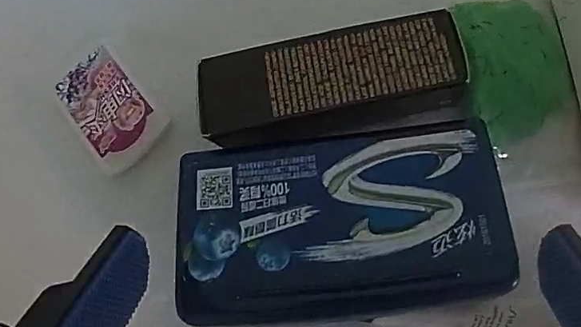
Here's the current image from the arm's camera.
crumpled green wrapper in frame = true
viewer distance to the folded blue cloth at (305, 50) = not in view
